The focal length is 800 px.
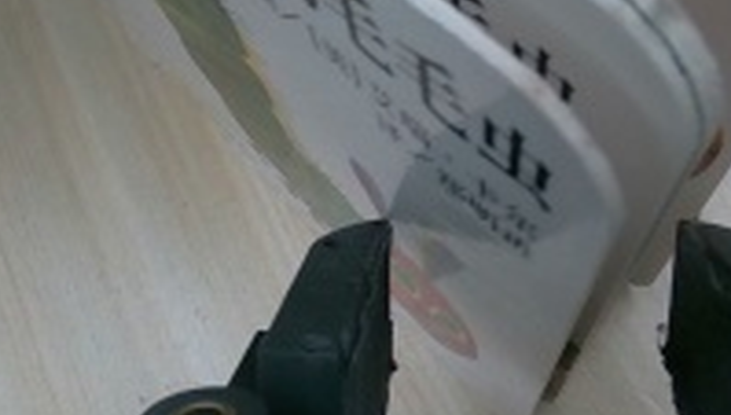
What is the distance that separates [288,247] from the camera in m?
0.184

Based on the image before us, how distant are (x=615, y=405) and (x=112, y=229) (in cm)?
12.0

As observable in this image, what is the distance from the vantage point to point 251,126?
174 mm

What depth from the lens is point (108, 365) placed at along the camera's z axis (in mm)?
181

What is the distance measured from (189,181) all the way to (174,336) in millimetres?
37

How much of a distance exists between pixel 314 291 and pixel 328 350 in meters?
0.012

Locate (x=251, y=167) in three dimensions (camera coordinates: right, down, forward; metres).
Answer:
(-0.026, -0.009, 0.193)

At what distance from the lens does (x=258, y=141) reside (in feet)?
0.594

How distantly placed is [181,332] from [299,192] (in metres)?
0.040

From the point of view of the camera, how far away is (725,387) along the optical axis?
0.262ft

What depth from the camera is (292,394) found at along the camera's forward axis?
73 mm

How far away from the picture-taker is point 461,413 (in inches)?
6.50

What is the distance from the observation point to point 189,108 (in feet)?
0.660

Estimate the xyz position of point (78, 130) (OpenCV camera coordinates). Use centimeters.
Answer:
(-6.9, -1.9, 20.3)

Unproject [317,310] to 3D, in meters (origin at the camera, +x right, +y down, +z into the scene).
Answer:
(-0.004, 0.010, 0.080)

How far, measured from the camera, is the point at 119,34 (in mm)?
212

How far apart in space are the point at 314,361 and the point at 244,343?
10.8 centimetres

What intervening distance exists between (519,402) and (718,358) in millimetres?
69
